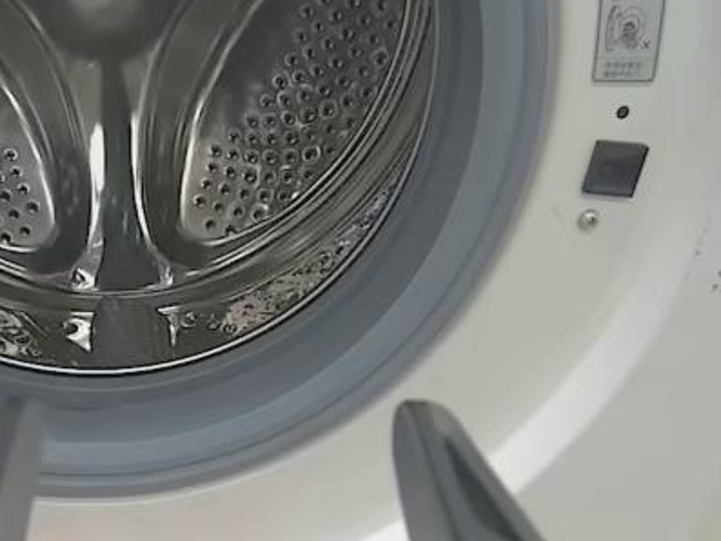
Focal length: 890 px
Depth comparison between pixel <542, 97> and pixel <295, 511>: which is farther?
Pixel <295, 511>.
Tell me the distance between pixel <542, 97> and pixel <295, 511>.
About 208 mm.
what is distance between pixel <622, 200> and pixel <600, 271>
About 30 mm.
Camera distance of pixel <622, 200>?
About 371 mm.
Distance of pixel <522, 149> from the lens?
About 350 mm.
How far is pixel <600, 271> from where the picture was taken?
About 382 mm.
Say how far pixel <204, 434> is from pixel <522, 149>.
About 175 mm.
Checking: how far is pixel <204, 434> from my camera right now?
About 379 mm.
